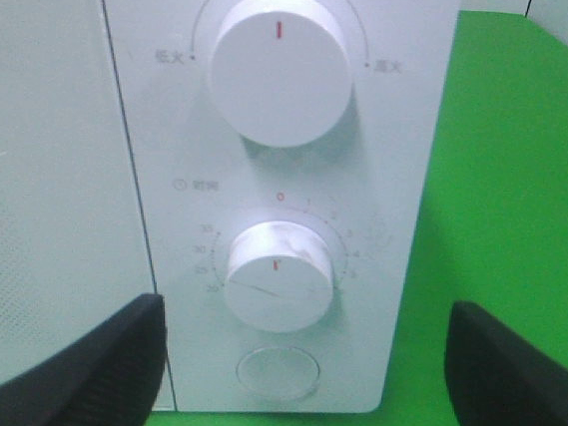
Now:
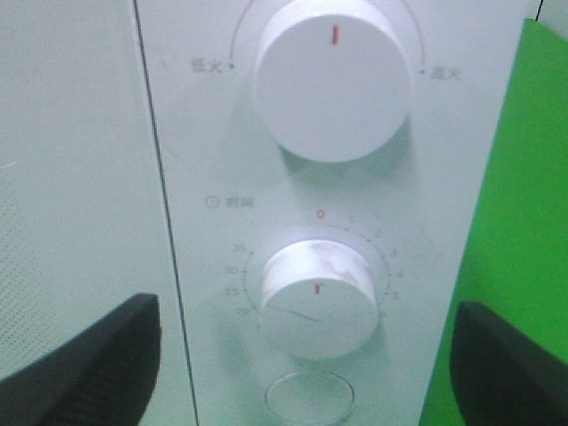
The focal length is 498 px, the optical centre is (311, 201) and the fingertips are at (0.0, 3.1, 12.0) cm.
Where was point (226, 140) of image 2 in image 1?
[190, 126]
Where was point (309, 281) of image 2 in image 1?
[268, 258]
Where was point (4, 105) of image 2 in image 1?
out of view
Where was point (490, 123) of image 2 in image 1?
[432, 112]
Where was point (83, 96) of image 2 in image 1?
[58, 85]
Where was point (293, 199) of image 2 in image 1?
[255, 182]
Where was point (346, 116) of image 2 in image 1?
[294, 104]
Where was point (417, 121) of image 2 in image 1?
[365, 110]
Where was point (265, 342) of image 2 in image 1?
[233, 317]
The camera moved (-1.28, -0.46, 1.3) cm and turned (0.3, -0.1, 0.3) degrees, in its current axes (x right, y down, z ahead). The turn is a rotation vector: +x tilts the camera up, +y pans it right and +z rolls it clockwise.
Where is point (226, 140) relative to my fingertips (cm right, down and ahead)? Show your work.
Match in image 1: (190, 126)
Lens distortion: small
Without the rotation = (190, 126) rotated by (-0.3, 0.1, -0.3) degrees = (191, 129)
Parallax in x = 191 - 226 = -35 px
Pixels from centre = 191 - 311 = -120 px
Depth = (focal length * move right - pixels from centre * move ahead) / parallax = (498 * (-1.28) - (-120) * 1.3) / (-35) = (-637.44 - (-156)) / (-35) = -481.44 / (-35) = 13.8 cm
Right of the camera = (x - centre x) * depth / focal length = (226 - 311) * 13.8 / 498 = -2.4 cm
Down from the camera = (y - centre y) * depth / focal length = (140 - 201) * 13.8 / 498 = -1.7 cm
Offset = (right, down, depth) - fingertips = (-2.4, -1.7, 13.8) - (0.0, 3.1, 12.0) = (-2.4, -4.8, 1.8) cm
Would the fingertips close on that exact spot? no
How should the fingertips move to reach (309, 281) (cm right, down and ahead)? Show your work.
Match in image 1: (268, 258)
Lens distortion: small
Without the rotation = (268, 258) rotated by (-0.3, 0.1, -0.3) degrees = (269, 261)
Parallax in x = 269 - 309 = -40 px
Pixels from centre = 269 - 311 = -42 px
Depth = (focal length * move right - pixels from centre * move ahead) / parallax = (498 * (-1.28) - (-42) * 1.3) / (-40) = (-637.44 - (-54.6)) / (-40) = -582.84 / (-40) = 14.6 cm
Right of the camera = (x - centre x) * depth / focal length = (309 - 311) * 14.6 / 498 = -0.1 cm
Down from the camera = (y - centre y) * depth / focal length = (281 - 201) * 14.6 / 498 = 2.3 cm
Offset = (right, down, depth) - fingertips = (-0.1, 2.3, 14.6) - (0.0, 3.1, 12.0) = (-0.1, -0.8, 2.6) cm
Would the fingertips close on that exact spot? no
